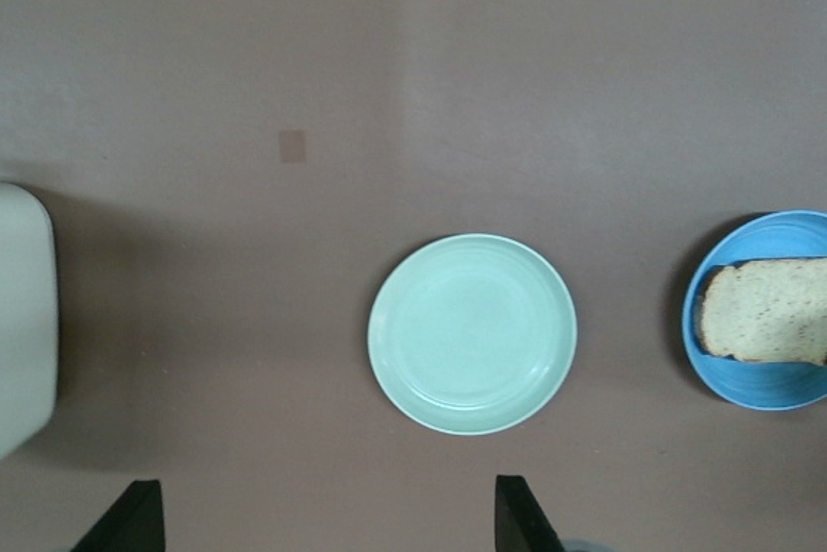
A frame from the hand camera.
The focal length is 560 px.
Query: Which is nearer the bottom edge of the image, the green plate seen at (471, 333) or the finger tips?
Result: the finger tips
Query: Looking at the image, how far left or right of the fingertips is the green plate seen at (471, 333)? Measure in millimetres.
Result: right 111
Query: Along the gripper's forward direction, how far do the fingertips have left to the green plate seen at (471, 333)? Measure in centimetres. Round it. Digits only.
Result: 39
